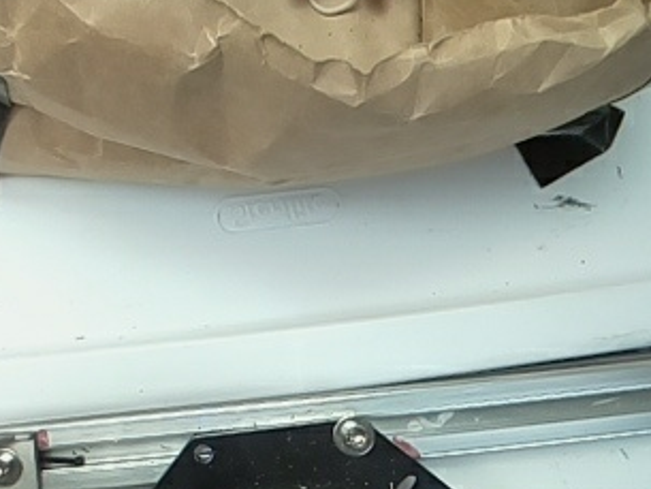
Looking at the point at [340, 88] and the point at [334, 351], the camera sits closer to the point at [340, 88].
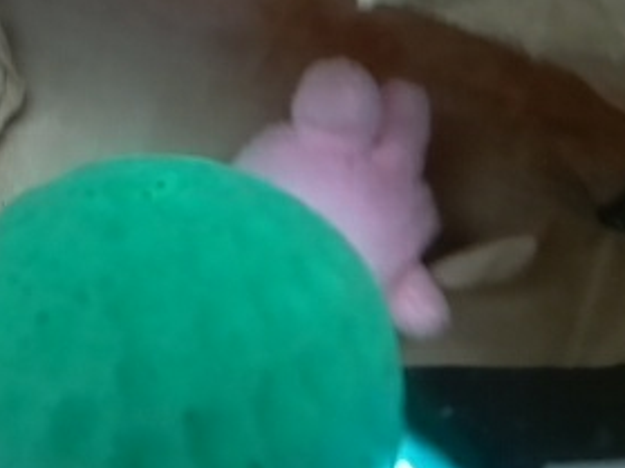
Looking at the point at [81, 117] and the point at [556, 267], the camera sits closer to the point at [81, 117].
